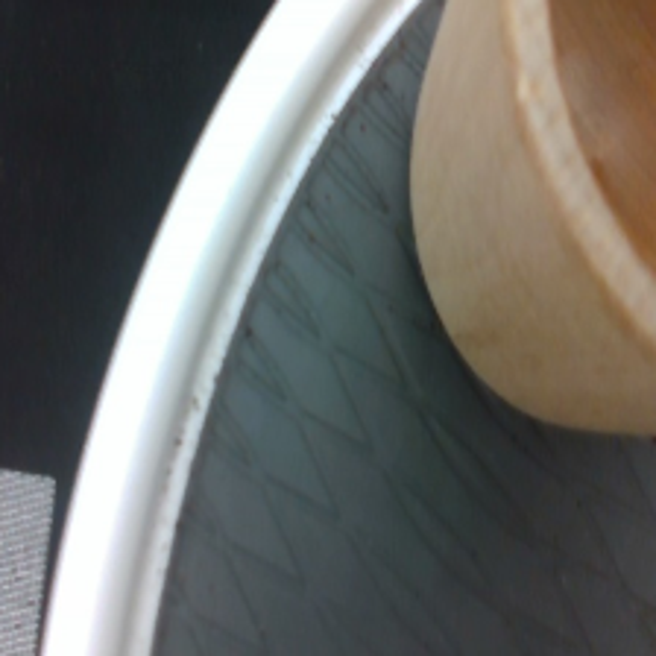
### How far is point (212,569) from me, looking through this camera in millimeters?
129

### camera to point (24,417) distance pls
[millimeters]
305

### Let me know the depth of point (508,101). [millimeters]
69

